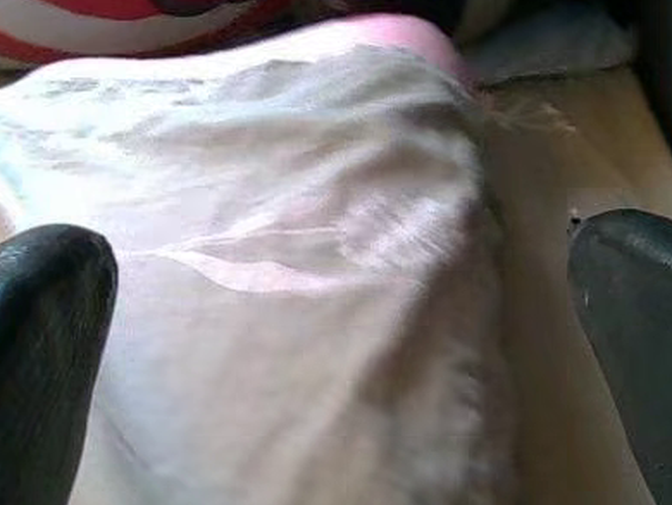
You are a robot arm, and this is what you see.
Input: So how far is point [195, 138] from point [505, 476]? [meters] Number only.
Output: 0.252
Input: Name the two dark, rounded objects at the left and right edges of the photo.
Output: the gripper's fingers
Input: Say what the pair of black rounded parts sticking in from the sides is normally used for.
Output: They are normally used for grasping and holding objects.
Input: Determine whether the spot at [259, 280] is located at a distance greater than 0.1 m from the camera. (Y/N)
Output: Y.
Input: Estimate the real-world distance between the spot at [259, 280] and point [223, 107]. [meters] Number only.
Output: 0.170
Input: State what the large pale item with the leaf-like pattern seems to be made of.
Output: It seems to be made of fabric.
